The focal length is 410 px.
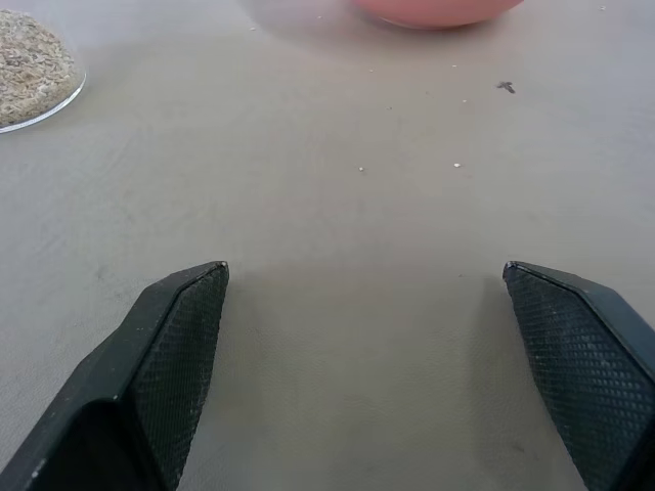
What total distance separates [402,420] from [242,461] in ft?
0.112

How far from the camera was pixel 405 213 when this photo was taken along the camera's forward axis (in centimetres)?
11.8

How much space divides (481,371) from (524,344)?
0.012 meters

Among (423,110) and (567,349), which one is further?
(423,110)

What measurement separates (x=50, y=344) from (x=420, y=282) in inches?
3.59

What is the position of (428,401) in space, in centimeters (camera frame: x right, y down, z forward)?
(2.2, 3.4, 8.8)

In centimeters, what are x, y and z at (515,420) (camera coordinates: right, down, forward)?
(4.0, 3.7, 8.5)

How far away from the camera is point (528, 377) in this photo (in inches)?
3.56

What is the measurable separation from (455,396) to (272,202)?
72 millimetres

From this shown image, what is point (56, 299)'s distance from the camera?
101 millimetres

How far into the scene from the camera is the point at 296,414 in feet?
0.281

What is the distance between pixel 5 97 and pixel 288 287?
0.397ft

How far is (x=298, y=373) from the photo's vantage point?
0.299ft

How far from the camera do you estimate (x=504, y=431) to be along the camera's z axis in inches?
3.31

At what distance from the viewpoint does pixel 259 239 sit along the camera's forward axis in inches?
4.45

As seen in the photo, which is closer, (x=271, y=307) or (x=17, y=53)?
(x=271, y=307)

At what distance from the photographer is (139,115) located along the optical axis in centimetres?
14.6

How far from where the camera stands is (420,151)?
133 millimetres

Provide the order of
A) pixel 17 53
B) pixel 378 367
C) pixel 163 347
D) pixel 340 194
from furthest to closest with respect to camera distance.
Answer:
pixel 17 53
pixel 340 194
pixel 378 367
pixel 163 347

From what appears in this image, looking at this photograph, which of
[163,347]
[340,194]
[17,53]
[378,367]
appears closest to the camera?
[163,347]

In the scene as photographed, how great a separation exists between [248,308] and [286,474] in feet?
0.127

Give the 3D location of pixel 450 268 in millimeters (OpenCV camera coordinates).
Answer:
(33, 6, 107)
